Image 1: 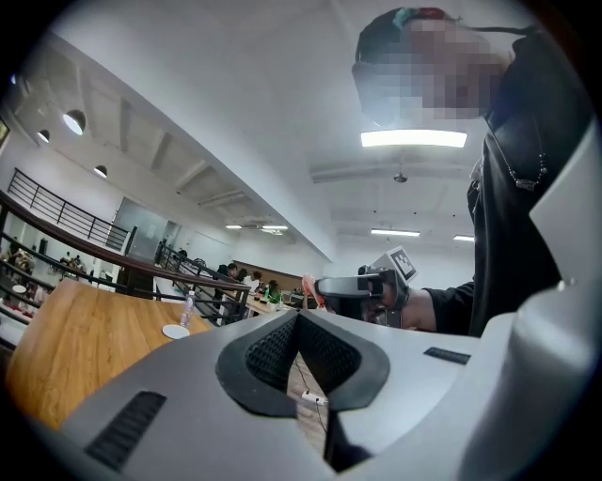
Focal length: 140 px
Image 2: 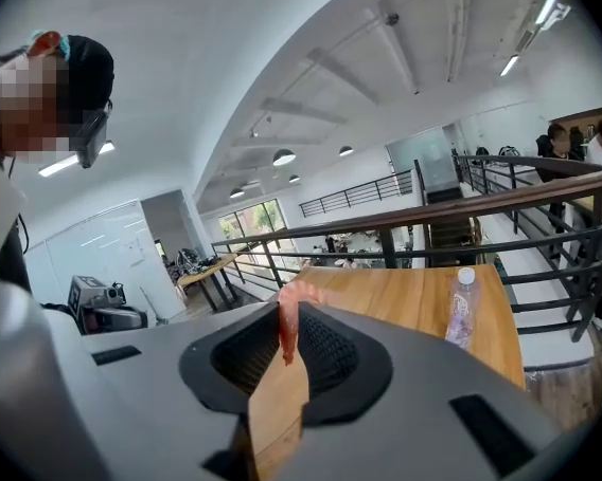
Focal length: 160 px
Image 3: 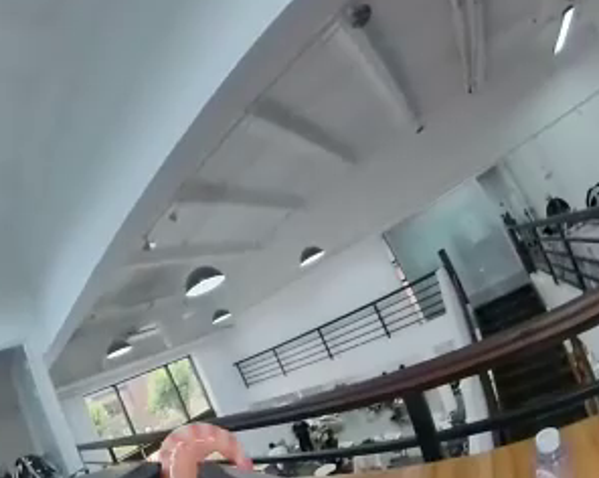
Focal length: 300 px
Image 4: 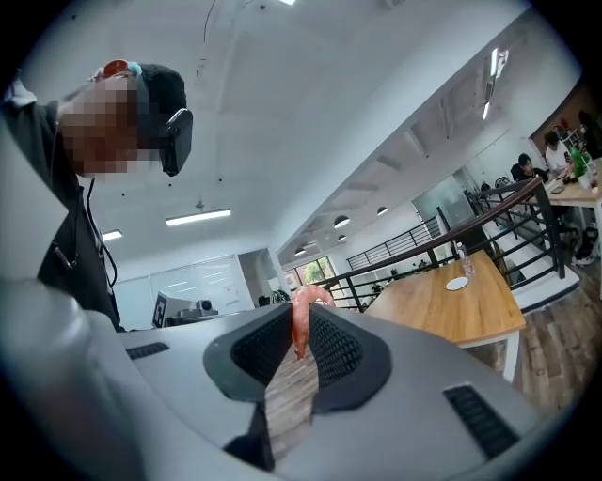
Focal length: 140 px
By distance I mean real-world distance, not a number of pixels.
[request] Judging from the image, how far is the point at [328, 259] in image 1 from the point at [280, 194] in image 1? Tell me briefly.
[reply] They're about 2.36 m apart.
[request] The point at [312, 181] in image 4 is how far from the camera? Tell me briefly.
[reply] It's 1.92 m away.
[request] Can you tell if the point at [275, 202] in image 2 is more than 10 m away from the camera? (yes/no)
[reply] No
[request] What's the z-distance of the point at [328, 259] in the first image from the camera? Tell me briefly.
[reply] The depth is 3.57 m.
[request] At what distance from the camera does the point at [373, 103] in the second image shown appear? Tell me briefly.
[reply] Its depth is about 3.42 m.
